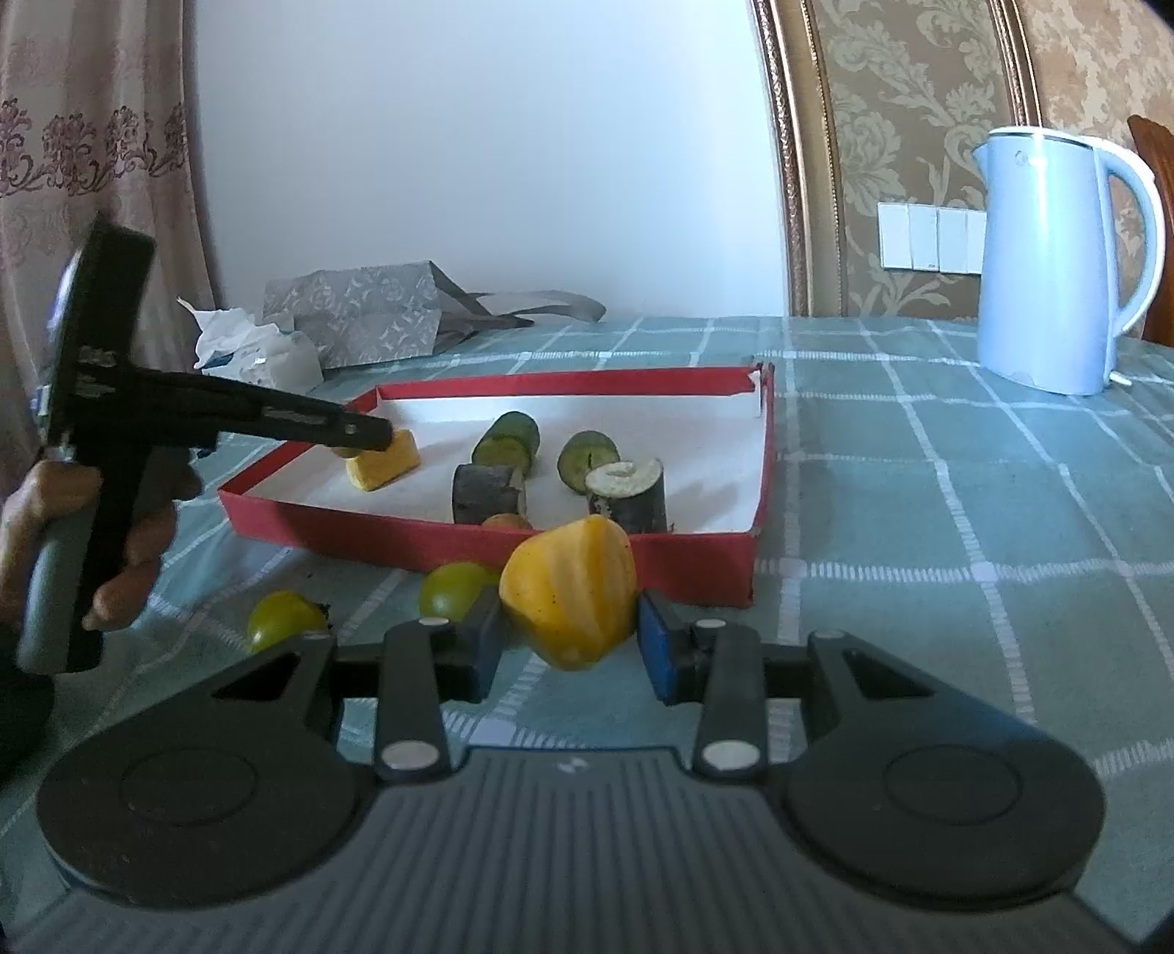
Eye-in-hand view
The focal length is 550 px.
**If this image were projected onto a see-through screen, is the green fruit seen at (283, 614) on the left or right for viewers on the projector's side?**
left

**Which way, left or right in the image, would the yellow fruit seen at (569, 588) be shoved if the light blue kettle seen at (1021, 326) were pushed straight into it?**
left

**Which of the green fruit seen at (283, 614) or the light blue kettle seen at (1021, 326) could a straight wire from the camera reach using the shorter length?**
the green fruit

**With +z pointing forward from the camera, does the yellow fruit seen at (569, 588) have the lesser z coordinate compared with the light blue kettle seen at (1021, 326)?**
yes

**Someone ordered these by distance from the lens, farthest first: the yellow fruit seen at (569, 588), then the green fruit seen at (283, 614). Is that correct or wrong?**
wrong

